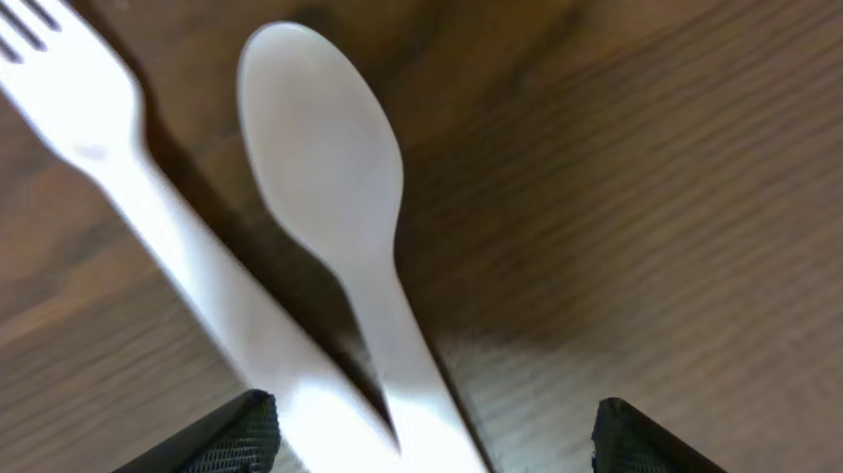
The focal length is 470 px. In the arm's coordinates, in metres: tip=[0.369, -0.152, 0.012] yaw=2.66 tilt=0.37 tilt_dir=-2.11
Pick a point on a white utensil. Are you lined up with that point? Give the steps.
White utensil: at (322, 145)
Going straight down, the gripper lands at: (430, 392)
Offset right in the image ≈ -0.026 m
Offset up in the image ≈ 0.061 m
Image right, in the arm's axes = (cos(yaw), sin(yaw)) = (cos(2.66), sin(2.66)) = (-0.886, 0.463)
Image up, in the arm's axes = (-sin(yaw), cos(yaw)) = (-0.463, -0.886)
Move = offset right · image right + offset up · image up = -0.026 · (-0.886, 0.463) + 0.061 · (-0.463, -0.886) = (-0.005, -0.066) m
Goal = tip + move = (0.369, -0.152) + (-0.005, -0.066) = (0.364, -0.218) m
Distance to move = √((-0.005)² + (-0.066)²) = 0.066 m
Lined up (within 0.02 m)? 0.066 ≥ 0.02, so no
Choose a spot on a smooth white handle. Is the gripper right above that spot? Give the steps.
Smooth white handle: at (335, 433)
Going straight down, the gripper lands at: (430, 392)
Offset right in the image ≈ -0.024 m
Offset up in the image ≈ -0.011 m
Image right, in the arm's axes = (cos(yaw), sin(yaw)) = (cos(2.66), sin(2.66)) = (-0.886, 0.463)
Image up, in the arm's axes = (-sin(yaw), cos(yaw)) = (-0.463, -0.886)
Move = offset right · image right + offset up · image up = -0.024 · (-0.886, 0.463) + (-0.011) · (-0.463, -0.886) = (0.026, -0.001) m
Goal = tip + move = (0.369, -0.152) + (0.026, -0.001) = (0.395, -0.153) m
Distance to move = √(0.026² + (-0.001)²) = 0.026 m
Lined up (within 0.02 m)? 0.026 ≥ 0.02, so no
